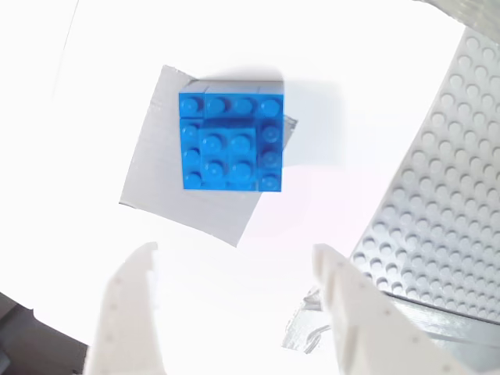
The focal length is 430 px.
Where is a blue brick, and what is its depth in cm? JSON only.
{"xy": [231, 133], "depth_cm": 12.4}
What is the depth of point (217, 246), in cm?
17.0
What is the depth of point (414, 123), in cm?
14.9
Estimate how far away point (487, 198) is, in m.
0.159
